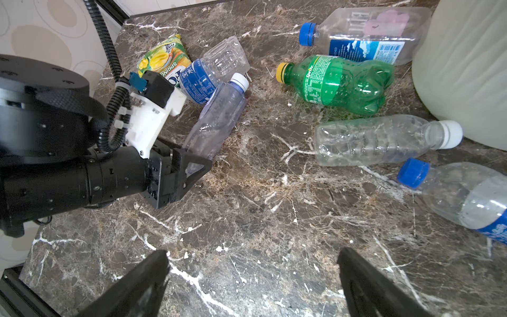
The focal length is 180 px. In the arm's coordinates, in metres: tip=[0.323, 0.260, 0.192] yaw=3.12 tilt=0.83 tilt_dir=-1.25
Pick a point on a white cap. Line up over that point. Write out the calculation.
White cap: at (453, 131)
Going straight down, the gripper lands at: (294, 231)
Error right in the image ≈ 0.190 m
Error up in the image ≈ 0.105 m
Image right, in the arm's axes = (cos(yaw), sin(yaw)) = (cos(3.12), sin(3.12)) = (-1.000, 0.022)
Image up, in the arm's axes = (-sin(yaw), cos(yaw)) = (-0.022, -1.000)
Move = error right · image right + error up · image up = 0.190 · (-1.000, 0.022) + 0.105 · (-0.022, -1.000) = (-0.192, -0.101) m
Target = tip + move = (0.323, 0.260) + (-0.192, -0.101) = (0.131, 0.159) m
Length of the move = √((-0.192)² + (-0.101)²) = 0.217 m
Already lined up (within 0.02 m)? 0.217 ≥ 0.02, so no
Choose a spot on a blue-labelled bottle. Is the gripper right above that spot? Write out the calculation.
Blue-labelled bottle: at (463, 188)
Going straight down, the gripper lands at: (294, 231)
Error right in the image ≈ 0.171 m
Error up in the image ≈ 0.043 m
Image right, in the arm's axes = (cos(yaw), sin(yaw)) = (cos(3.12), sin(3.12)) = (-1.000, 0.022)
Image up, in the arm's axes = (-sin(yaw), cos(yaw)) = (-0.022, -1.000)
Move = error right · image right + error up · image up = 0.171 · (-1.000, 0.022) + 0.043 · (-0.022, -1.000) = (-0.172, -0.039) m
Target = tip + move = (0.323, 0.260) + (-0.172, -0.039) = (0.151, 0.221) m
Length of the move = √((-0.172)² + (-0.039)²) = 0.176 m
Lined up (within 0.02 m)? 0.176 ≥ 0.02, so no
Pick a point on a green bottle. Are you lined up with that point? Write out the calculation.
Green bottle: at (337, 82)
Going straight down, the gripper lands at: (294, 231)
Error right in the image ≈ 0.074 m
Error up in the image ≈ 0.175 m
Image right, in the arm's axes = (cos(yaw), sin(yaw)) = (cos(3.12), sin(3.12)) = (-1.000, 0.022)
Image up, in the arm's axes = (-sin(yaw), cos(yaw)) = (-0.022, -1.000)
Move = error right · image right + error up · image up = 0.074 · (-1.000, 0.022) + 0.175 · (-0.022, -1.000) = (-0.078, -0.173) m
Target = tip + move = (0.323, 0.260) + (-0.078, -0.173) = (0.245, 0.087) m
Length of the move = √((-0.078)² + (-0.173)²) = 0.190 m
Lined up (within 0.02 m)? 0.190 ≥ 0.02, so no
